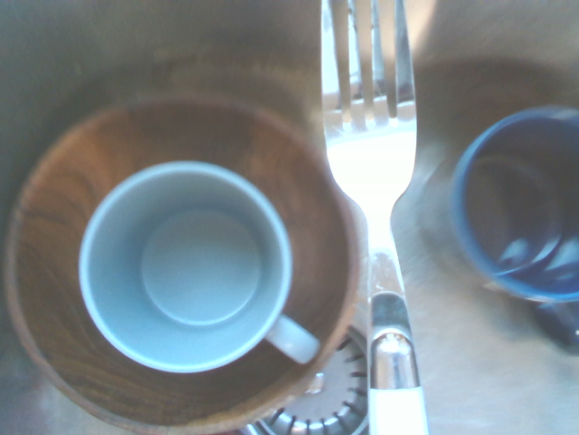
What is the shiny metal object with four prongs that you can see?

a fork

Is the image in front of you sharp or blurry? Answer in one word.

Blurry

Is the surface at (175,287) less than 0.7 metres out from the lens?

yes

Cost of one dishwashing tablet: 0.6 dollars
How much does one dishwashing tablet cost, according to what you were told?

0.6 dollars

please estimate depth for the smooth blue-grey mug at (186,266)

0.300 metres

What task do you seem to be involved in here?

It looks like clearing or washing dishes in a sink.

